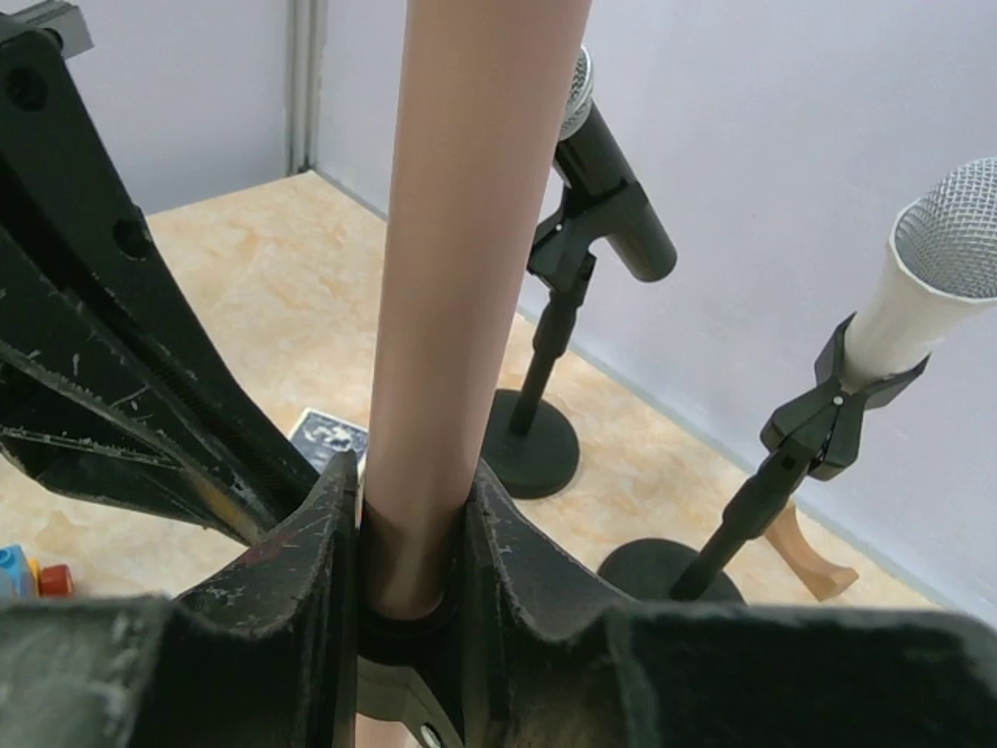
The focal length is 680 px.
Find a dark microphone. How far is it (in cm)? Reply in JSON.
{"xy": [592, 167], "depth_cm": 37.2}
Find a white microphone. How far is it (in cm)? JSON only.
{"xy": [972, 237], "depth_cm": 22.5}
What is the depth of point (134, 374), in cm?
13.8
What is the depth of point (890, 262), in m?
0.26
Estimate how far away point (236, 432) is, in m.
0.15
